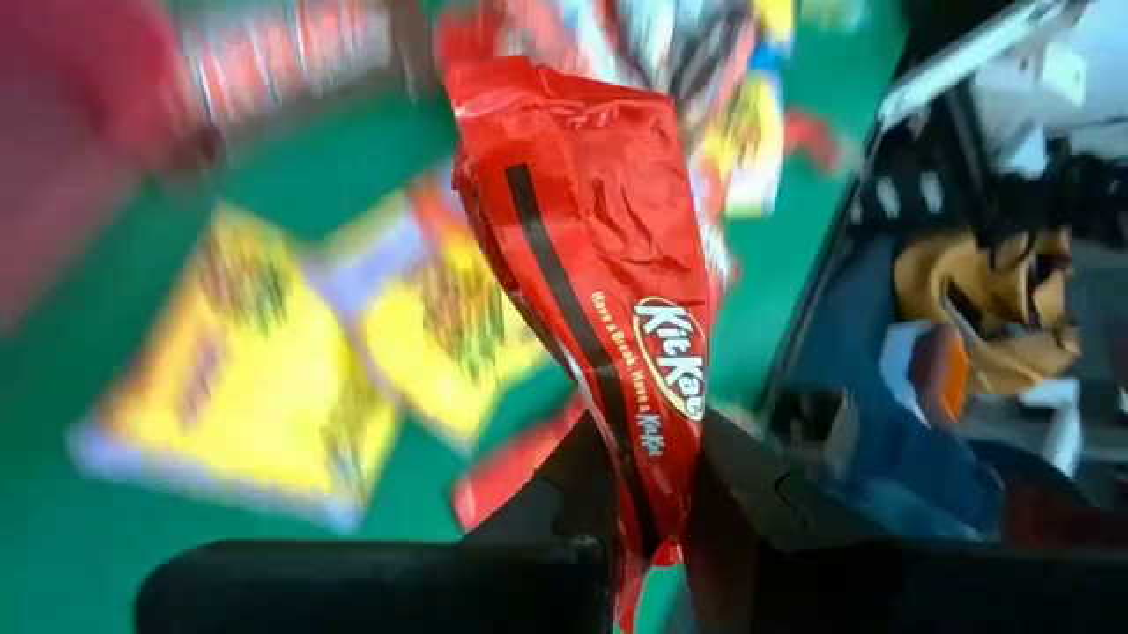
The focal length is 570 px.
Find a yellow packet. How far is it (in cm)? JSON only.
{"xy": [244, 416], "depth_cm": 16.4}
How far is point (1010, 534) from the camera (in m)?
0.498
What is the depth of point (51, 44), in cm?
14.3
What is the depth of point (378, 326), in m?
0.183
